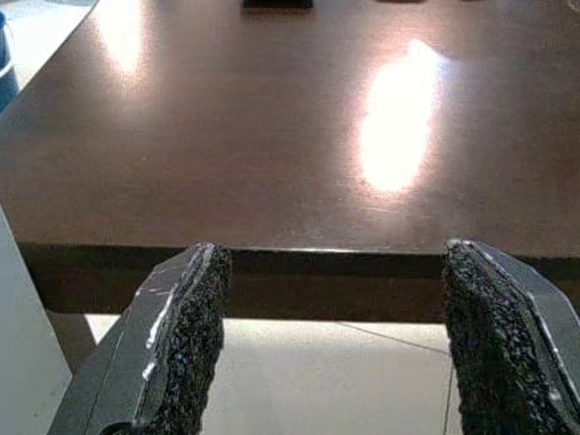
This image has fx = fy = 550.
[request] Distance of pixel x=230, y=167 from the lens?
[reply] Approx. 11.5 inches.
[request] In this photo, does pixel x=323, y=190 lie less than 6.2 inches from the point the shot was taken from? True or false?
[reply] False.
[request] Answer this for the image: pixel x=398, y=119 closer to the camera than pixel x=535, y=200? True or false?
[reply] False.
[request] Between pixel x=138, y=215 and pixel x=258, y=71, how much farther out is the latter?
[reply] Approx. 4.9 inches.
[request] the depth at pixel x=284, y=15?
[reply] Approx. 18.5 inches.
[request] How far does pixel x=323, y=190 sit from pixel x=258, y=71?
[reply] Approx. 5.7 inches.
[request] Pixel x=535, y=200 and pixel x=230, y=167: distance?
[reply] Approx. 6.3 inches.
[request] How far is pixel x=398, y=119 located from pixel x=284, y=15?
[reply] Approx. 7.6 inches.
